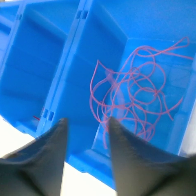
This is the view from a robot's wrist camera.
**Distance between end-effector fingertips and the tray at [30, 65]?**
24.2 centimetres away.

